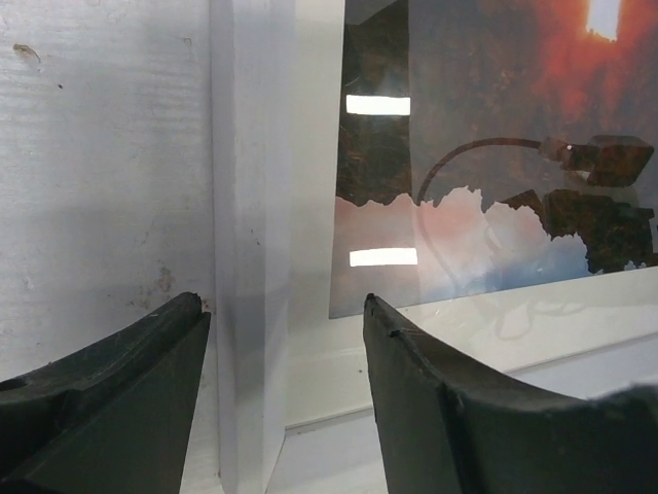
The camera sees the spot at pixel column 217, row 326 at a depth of 16.6 centimeters.
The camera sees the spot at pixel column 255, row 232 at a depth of 15.9 centimeters.
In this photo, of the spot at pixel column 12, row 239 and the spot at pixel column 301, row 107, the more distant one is the spot at pixel column 301, row 107.
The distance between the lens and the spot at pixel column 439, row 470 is 6.8 centimeters.
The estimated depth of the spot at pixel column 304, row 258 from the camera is 17.2 centimeters.
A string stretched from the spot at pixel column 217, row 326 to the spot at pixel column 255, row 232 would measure 4.0 centimeters.
